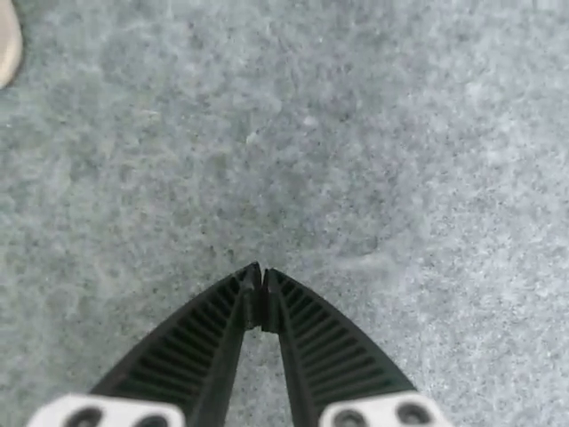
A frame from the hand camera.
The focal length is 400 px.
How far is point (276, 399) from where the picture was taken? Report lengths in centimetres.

Around 13.5 cm.

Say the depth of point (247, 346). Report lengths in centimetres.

Roughly 13.3 cm from the viewpoint.

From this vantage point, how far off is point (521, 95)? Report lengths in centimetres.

About 15.0 cm.

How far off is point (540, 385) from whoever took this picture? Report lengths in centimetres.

The depth is 15.4 cm.

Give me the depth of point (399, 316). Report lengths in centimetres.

Roughly 14.4 cm from the viewpoint.

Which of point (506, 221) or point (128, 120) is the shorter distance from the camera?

Point (128, 120) is the nearer one.

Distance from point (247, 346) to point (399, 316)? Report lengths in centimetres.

They're about 5.5 cm apart.

